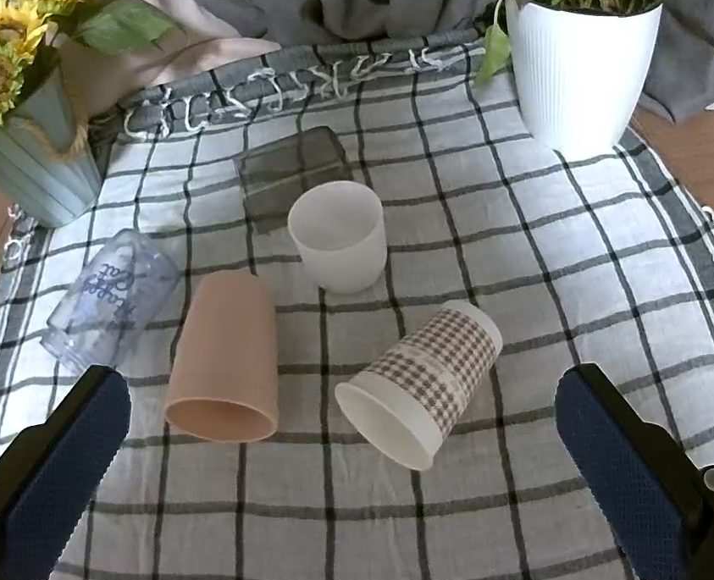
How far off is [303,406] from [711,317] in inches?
12.13

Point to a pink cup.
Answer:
[226,362]

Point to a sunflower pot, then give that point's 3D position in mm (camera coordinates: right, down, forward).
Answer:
(42, 163), at (-314, -117, 442)

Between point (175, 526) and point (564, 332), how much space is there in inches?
11.83

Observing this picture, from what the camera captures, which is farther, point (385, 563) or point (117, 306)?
point (117, 306)

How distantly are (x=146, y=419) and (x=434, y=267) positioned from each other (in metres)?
0.25

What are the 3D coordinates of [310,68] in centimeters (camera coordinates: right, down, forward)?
(-5.1, -24.1, 53.1)

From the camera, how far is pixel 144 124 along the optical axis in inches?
22.29

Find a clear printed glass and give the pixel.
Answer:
[114,303]

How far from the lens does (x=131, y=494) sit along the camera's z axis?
13.11 inches

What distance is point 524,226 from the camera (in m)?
0.41

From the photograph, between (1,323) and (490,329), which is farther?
(1,323)

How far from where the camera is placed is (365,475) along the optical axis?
322 mm

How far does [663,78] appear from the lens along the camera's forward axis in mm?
439

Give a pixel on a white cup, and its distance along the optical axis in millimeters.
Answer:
[339,235], 370 millimeters

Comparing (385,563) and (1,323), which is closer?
(385,563)

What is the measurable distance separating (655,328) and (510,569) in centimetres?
19.6

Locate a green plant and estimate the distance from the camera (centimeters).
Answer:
(584, 79), 36.8 centimeters

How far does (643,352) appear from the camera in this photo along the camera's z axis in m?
0.33

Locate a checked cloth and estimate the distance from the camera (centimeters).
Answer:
[546,248], 39.5 centimeters

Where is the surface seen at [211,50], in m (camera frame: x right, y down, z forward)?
(-0.175, -0.283, 0.559)

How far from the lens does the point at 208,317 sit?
0.34 meters

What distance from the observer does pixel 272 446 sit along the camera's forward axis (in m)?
0.34
